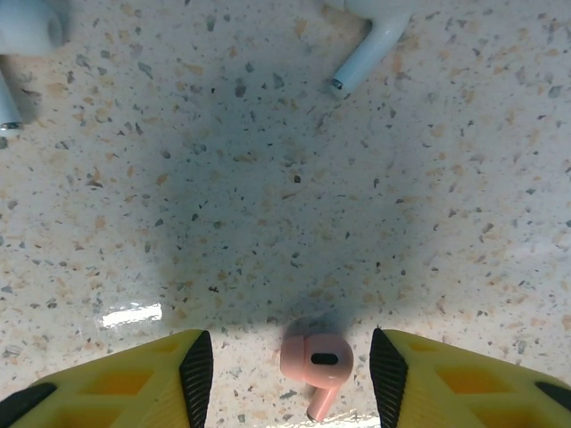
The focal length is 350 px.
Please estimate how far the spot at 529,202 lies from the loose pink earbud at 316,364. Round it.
roughly 8 cm
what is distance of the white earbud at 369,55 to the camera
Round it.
roughly 8 cm
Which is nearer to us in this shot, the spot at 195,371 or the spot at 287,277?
the spot at 195,371
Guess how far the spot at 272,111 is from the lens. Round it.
roughly 9 cm
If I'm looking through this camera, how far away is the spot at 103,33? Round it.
roughly 8 cm
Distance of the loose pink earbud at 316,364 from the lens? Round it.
roughly 10 cm
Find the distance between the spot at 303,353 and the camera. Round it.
roughly 10 cm
